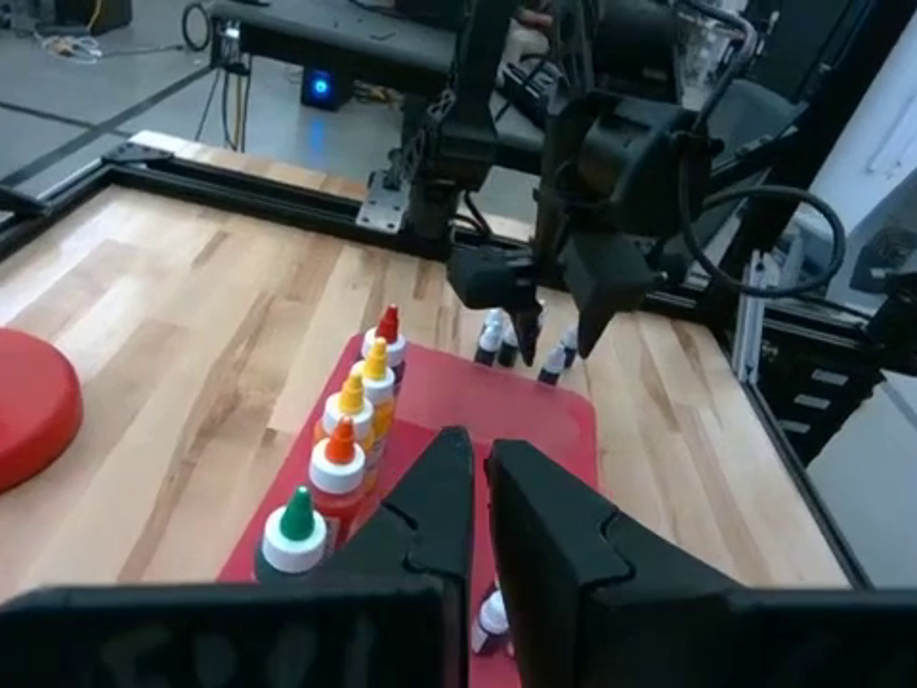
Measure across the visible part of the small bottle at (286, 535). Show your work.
Physical size ≈ 2.8 cm
Edge pixels: (263, 528), (324, 547)
Size in pixels = √((324 - 263)² + (547 - 528)²) = 64 px
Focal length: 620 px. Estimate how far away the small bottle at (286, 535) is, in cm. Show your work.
Depth = focal length · physical size / size in pixels = 620 · 2.8 / 64 = 27.1 cm
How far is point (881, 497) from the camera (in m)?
2.027
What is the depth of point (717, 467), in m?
0.537
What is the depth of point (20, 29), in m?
3.842
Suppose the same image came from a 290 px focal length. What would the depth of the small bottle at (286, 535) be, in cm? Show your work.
Depth = focal length · physical size / size in pixels = 290 · 2.8 / 64 = 12.7 cm
